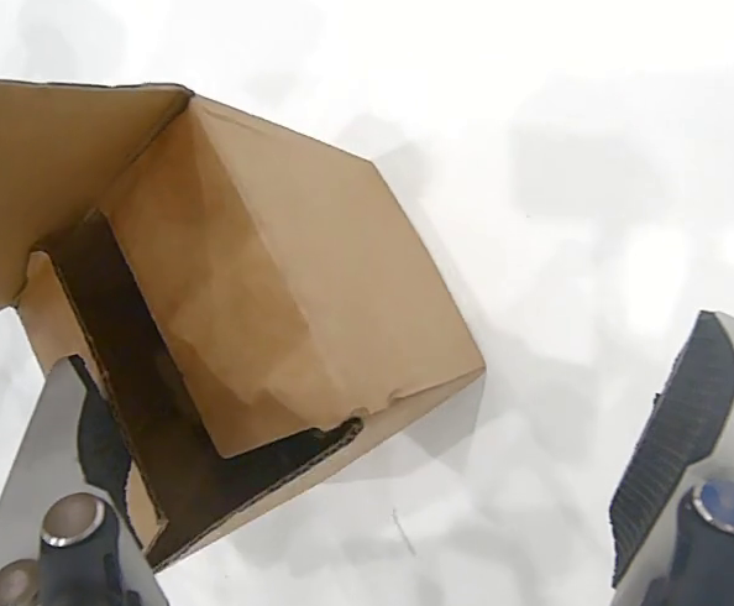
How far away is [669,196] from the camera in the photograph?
0.16 metres

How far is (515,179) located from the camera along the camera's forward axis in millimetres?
179

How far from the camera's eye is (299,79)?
21.5 centimetres

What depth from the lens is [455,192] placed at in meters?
0.19

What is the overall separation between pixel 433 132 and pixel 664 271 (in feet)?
0.27

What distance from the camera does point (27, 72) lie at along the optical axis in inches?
11.27

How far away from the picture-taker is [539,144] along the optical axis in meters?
0.17

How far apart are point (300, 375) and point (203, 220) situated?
0.117ft

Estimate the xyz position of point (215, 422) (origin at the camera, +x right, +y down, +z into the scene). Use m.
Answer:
(-0.033, 0.027, 0.134)

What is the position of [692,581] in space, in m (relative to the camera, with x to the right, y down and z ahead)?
(0.038, 0.033, 0.068)

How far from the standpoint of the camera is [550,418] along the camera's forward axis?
0.585 ft

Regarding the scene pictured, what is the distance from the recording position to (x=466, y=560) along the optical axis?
0.20 meters

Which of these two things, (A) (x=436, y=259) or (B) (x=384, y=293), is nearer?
(B) (x=384, y=293)

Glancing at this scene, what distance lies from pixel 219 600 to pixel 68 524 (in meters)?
0.18

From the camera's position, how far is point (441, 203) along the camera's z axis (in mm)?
192

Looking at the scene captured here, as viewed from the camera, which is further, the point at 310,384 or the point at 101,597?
the point at 310,384

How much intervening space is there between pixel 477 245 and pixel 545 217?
0.02 metres

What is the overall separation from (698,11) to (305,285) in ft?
0.42

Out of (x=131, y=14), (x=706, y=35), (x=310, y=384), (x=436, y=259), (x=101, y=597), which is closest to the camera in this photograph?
(x=101, y=597)

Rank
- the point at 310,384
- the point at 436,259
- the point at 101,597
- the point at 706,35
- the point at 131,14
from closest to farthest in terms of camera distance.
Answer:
the point at 101,597
the point at 310,384
the point at 706,35
the point at 436,259
the point at 131,14

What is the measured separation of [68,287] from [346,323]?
2.46 inches

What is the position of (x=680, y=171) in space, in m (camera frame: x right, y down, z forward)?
(0.085, -0.034, 0.156)

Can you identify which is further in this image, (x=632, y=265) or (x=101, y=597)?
(x=632, y=265)
